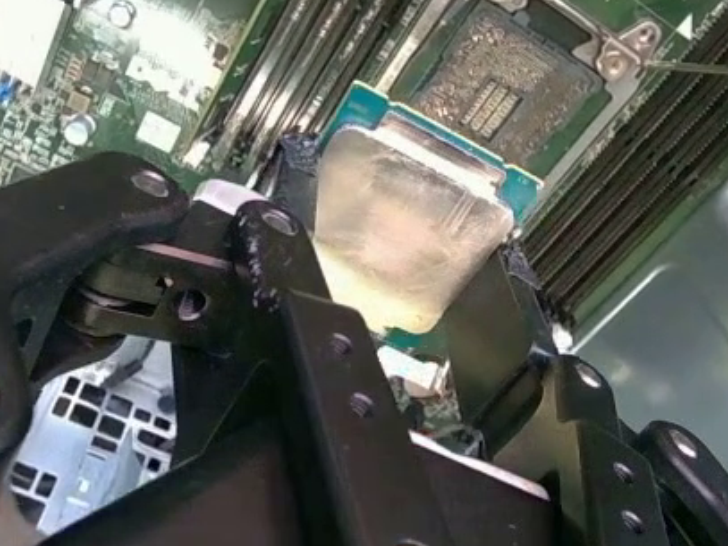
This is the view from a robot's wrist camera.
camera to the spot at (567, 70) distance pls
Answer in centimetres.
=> around 23.4 centimetres
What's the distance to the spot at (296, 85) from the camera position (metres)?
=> around 0.238 metres
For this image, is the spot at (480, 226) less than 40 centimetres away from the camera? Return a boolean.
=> true
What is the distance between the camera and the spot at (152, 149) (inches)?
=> around 10.0 inches
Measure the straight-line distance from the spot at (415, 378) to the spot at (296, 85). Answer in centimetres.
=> around 13.8 centimetres
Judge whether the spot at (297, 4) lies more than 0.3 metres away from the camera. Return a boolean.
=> false
